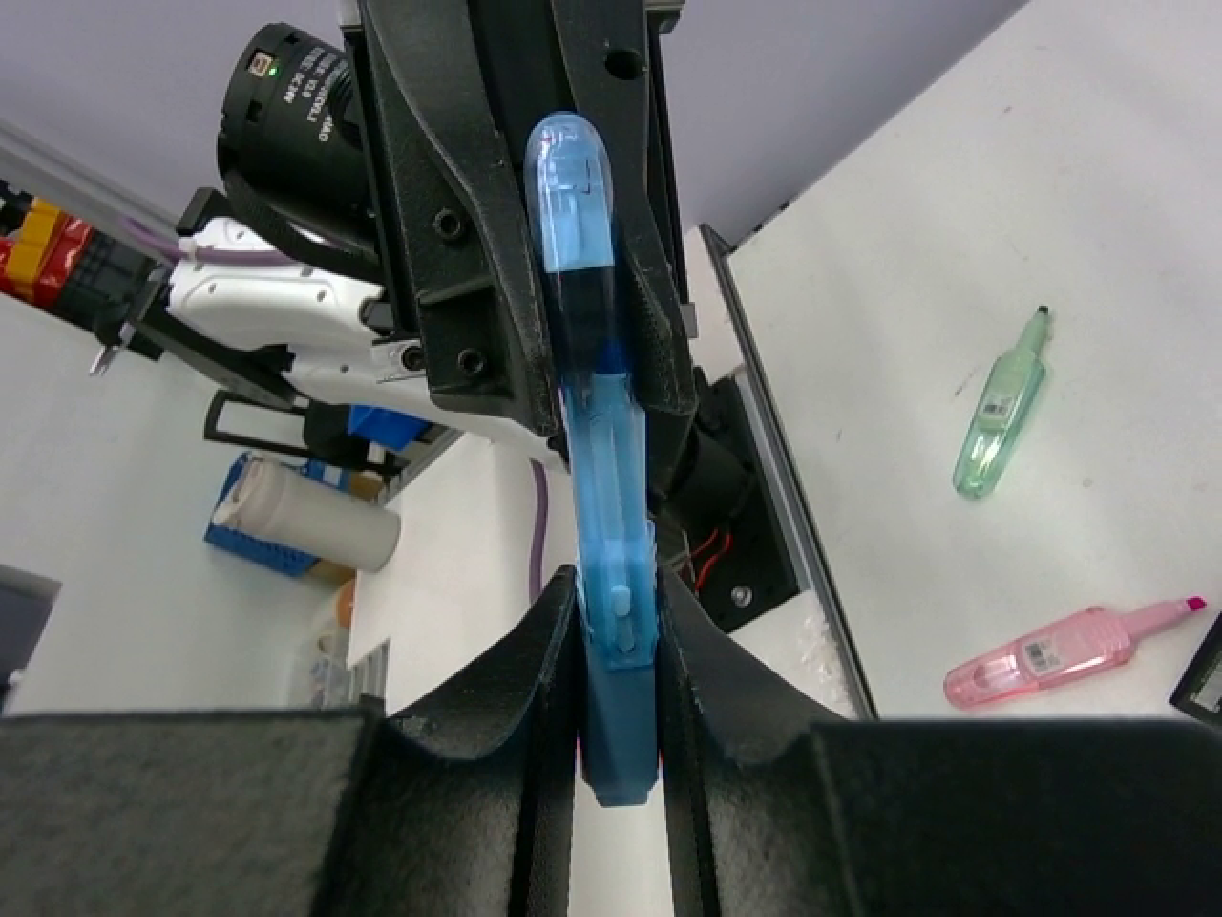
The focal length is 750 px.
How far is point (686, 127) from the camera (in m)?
0.630
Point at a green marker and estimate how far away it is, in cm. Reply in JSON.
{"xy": [1001, 407], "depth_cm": 41.1}
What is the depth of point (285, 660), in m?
2.434
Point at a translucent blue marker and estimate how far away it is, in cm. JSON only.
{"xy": [596, 383], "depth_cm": 11.2}
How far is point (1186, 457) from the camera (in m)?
0.346
